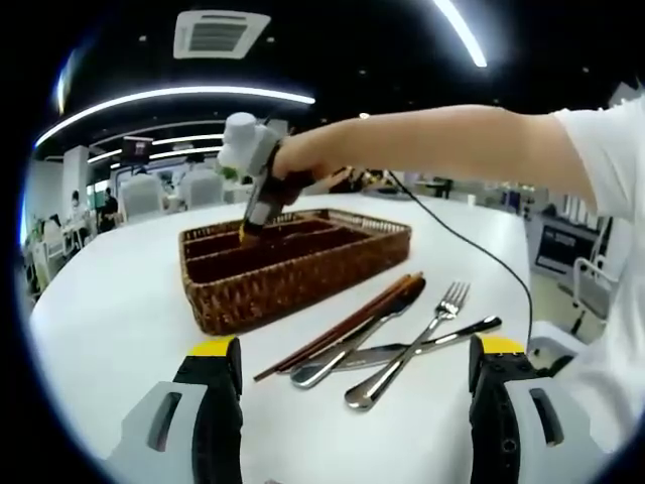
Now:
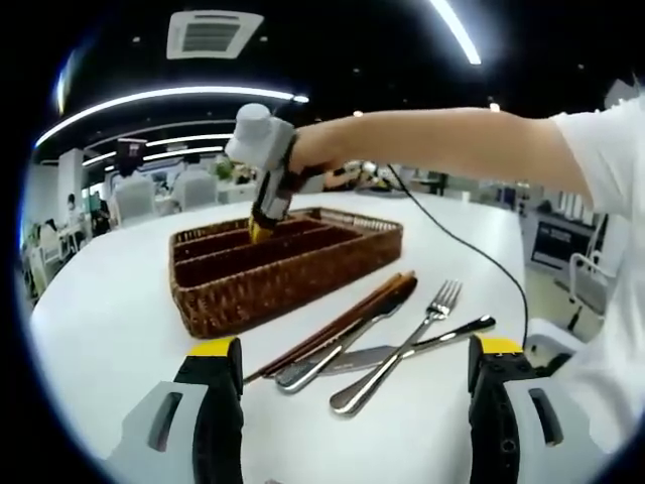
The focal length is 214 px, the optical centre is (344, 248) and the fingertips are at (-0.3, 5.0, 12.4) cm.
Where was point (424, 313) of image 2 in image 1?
[433, 312]
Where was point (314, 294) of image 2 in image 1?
[326, 293]
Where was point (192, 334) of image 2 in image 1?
[205, 330]
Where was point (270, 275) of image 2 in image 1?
[285, 273]
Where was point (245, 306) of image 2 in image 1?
[258, 302]
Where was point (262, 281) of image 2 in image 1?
[277, 279]
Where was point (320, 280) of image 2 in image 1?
[332, 279]
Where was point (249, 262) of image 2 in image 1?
[263, 260]
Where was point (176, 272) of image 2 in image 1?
[188, 269]
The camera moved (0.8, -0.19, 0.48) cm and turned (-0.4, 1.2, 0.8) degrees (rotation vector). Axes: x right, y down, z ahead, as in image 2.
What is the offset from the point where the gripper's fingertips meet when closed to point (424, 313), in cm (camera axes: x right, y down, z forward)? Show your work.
Same point in image 1: (433, 312)
Lens distortion: small
With the camera's turn undone = (433, 312) rotated by (0.4, -1.2, -0.8) degrees = (428, 309)
Disparity in x = 428 - 424 = 4 px, too small to triangulate
Depth: about 20.4 cm
Right of the camera: about 8.3 cm
Down from the camera: about 6.7 cm
From the fingertips = (right, down, depth) - fingertips = (8.3, 6.7, 20.4) - (-0.3, 5.0, 12.4) = (8.6, 1.7, 8.0) cm
Would closing now pinch that exact spot? no
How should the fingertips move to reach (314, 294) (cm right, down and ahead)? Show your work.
Same point in image 1: (326, 293)
Lens distortion: small
With the camera's turn undone = (326, 293) rotated by (0.4, -1.2, -0.8) degrees = (322, 292)
Disparity in x = 322 - 314 = 8 px, too small to triangulate
Depth: about 23.3 cm
Right of the camera: about -3.3 cm
Down from the camera: about 5.2 cm
From the fingertips = (right, down, depth) - fingertips = (-3.3, 5.2, 23.3) - (-0.3, 5.0, 12.4) = (-3.0, 0.2, 10.9) cm
Would closing now pinch that exact spot? no
